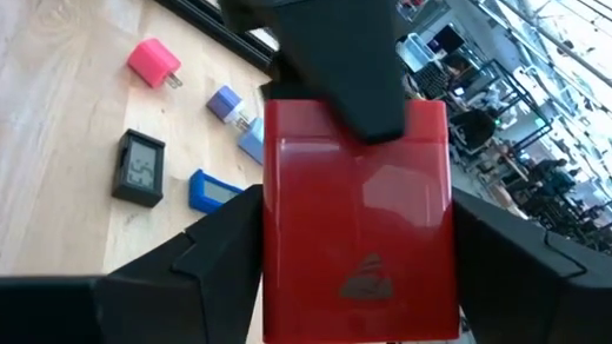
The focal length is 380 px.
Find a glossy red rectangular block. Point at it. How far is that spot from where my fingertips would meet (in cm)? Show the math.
Where the fingertips would meet: pixel (350, 197), depth ≈ 10.9 cm
Glossy red rectangular block: pixel (361, 286), depth ≈ 8.1 cm
Ahead = object depth - fingertip depth = 8.1 - 10.9 = -2.8 cm
Right of the fingertips ≈ 0.0 cm
Down from the fingertips ≈ 1.4 cm
Total distance = sqrt(ahead^2 + right^2 + down^2) = sqrt((-2.8)^2 + 0.0^2 + 1.4^2) = 3.1 cm
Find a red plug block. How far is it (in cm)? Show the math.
Pixel: (152, 61)
Edges: (136, 46), (179, 86)
Span in the image = sqrt((179 - 136)^2 + (86 - 46)^2) = 59 px
True span ≈ 6.4 cm
Depth = focal length * true span / span in the image = 380 * 6.4 / 59 = 41.2 cm
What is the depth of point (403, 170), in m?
0.084
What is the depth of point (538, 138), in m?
4.549
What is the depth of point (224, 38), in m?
0.597
